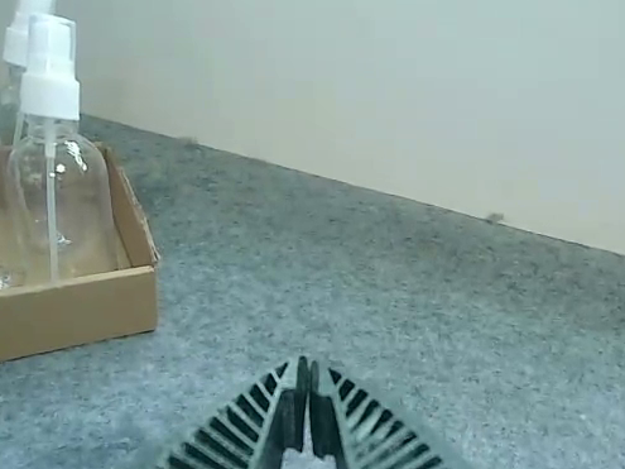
Find the distance between the box at [47, 312] and the camera.
A: 27.2 centimeters B: 46.3 centimeters
-> A
From this vantage point, how far off is the surface at [97, 173]?
A: 27.5 centimeters B: 57.0 centimeters C: 39.6 centimeters
-> A
What's the front-to-back distance from the surface at [602, 368] to the surface at [352, 85], relative to the camera?
A: 22.4 centimeters B: 12.9 centimeters C: 39.0 centimeters D: 67.8 centimeters
-> B
What distance separates the surface at [457, 180] from the camera?
A: 44.7 centimeters B: 12.2 centimeters C: 23.3 centimeters
-> A
What distance separates the surface at [623, 120] from the camera?
A: 23.4 centimeters B: 14.1 centimeters C: 38.8 centimeters D: 8.5 centimeters
-> C
